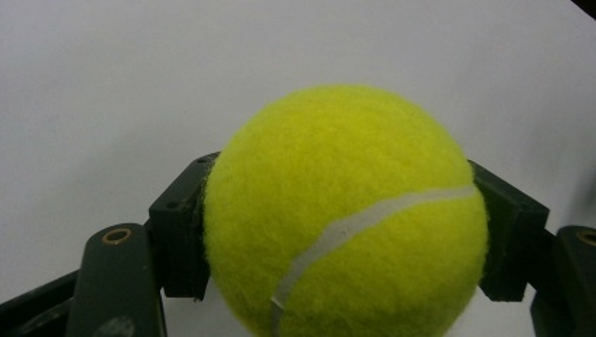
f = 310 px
> which of the point at x=482, y=103 and the point at x=212, y=47 does the camera see from farther away
1. the point at x=482, y=103 2. the point at x=212, y=47
1
> which of the point at x=352, y=75 and the point at x=97, y=34 does the camera see from farther away
1. the point at x=97, y=34 2. the point at x=352, y=75
2
> which of the point at x=141, y=23 and the point at x=222, y=309 does the camera see from farther away
1. the point at x=222, y=309 2. the point at x=141, y=23
2
> How far would I have to move to get from the point at x=212, y=47 to the point at x=97, y=34 in a straight line?
1. 8.3 cm 2. 5.5 cm
2
> How far apart, point to point, are the point at x=287, y=91 and the point at x=141, y=23?
1. 8.3 cm 2. 3.8 cm
1
> Report the point-to-point distance between the point at x=482, y=103 and the point at x=222, y=309.
1. 9.5 cm 2. 20.7 cm 3. 4.4 cm
2
